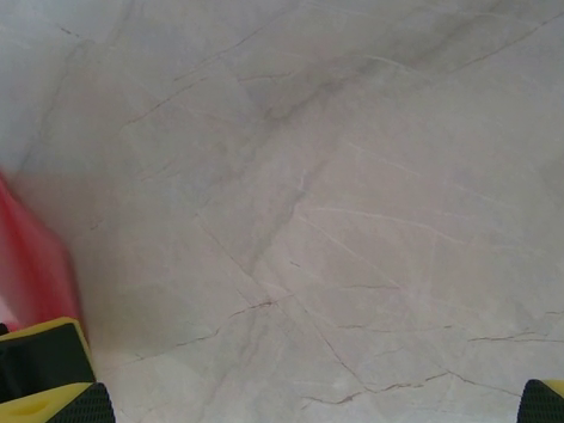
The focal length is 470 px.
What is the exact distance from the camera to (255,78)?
212mm

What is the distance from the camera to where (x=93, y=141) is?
0.274 meters

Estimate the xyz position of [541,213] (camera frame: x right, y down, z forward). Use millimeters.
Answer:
(87, 1, 152)

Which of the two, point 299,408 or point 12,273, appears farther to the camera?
point 12,273

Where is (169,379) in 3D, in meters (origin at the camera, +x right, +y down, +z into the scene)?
(-0.061, 0.090, 0.252)

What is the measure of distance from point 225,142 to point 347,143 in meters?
0.063

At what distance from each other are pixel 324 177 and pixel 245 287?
6.6cm

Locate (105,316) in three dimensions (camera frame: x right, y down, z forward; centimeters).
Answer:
(-10.3, 6.1, 27.7)

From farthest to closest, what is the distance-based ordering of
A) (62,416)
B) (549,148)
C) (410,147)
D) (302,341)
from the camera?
(302,341) → (410,147) → (549,148) → (62,416)

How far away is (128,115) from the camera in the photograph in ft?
0.845

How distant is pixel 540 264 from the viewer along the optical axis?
15.3 centimetres

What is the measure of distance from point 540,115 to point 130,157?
198mm

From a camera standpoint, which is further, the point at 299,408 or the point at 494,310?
the point at 299,408

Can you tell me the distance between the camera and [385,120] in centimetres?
18.0

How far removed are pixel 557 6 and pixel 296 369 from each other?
0.559ft

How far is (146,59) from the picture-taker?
9.76 inches

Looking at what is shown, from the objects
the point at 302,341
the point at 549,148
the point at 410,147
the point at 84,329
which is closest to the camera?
the point at 549,148

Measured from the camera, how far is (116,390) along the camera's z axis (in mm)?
277

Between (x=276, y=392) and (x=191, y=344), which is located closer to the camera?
(x=276, y=392)

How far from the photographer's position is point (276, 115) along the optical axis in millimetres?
207

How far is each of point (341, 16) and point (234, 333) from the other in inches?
5.87

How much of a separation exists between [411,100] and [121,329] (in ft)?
0.663

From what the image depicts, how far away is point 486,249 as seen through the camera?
162mm
